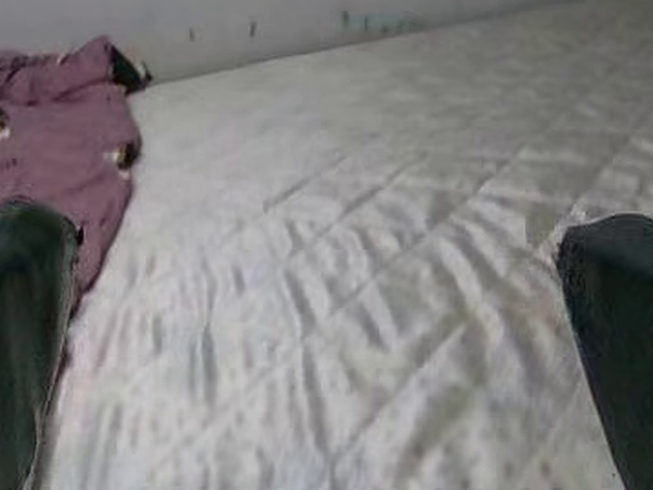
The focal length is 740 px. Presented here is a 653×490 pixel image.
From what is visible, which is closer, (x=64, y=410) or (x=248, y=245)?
(x=64, y=410)

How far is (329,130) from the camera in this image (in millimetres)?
991

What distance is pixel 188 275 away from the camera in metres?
0.681

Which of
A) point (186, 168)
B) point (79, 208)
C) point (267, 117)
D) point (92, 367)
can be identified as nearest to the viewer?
point (92, 367)

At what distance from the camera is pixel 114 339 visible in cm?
59.8

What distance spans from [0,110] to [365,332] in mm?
857

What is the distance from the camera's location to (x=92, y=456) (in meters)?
0.475

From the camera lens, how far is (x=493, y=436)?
445 mm

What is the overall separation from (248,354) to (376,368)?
0.325ft

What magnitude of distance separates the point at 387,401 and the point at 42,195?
564 millimetres

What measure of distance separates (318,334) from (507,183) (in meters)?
0.298

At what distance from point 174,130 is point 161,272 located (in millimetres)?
469

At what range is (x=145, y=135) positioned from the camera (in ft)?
3.664

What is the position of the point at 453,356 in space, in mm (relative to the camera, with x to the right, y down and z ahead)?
(85, 75, 516)

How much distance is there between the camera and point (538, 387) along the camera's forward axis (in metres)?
0.477

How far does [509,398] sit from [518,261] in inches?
6.80

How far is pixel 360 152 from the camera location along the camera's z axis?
2.951 ft

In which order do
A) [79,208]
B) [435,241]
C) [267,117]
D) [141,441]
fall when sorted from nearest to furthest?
[141,441], [435,241], [79,208], [267,117]

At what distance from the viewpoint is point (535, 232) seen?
25.95 inches

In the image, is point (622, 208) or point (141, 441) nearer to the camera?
point (141, 441)

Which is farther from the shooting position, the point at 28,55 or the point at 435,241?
the point at 28,55

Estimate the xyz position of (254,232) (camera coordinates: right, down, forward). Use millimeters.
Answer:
(-73, -14, 745)

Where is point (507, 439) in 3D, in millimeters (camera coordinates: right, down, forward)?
(103, 111, 441)
